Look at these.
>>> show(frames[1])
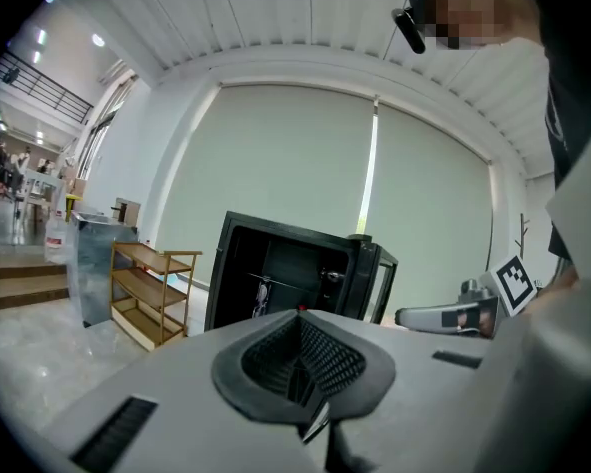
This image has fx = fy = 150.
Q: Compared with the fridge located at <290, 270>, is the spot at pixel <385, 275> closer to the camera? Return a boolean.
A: True
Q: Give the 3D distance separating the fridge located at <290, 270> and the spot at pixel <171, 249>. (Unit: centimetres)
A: 124.5 centimetres
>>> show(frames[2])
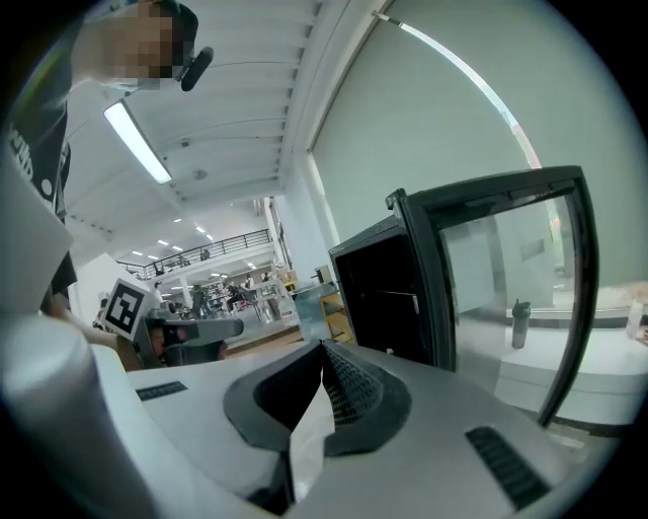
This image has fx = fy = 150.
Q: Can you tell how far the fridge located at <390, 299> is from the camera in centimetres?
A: 53.7 centimetres
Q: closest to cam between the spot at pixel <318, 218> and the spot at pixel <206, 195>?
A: The spot at pixel <318, 218>
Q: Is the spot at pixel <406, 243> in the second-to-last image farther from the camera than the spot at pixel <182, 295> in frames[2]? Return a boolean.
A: False
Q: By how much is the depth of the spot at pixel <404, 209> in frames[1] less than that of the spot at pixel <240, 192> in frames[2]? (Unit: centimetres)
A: 149.4 centimetres
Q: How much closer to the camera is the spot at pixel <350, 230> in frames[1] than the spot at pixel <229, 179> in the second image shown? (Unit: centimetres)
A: 116.8 centimetres
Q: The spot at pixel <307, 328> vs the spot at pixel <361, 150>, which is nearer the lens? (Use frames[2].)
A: The spot at pixel <361, 150>
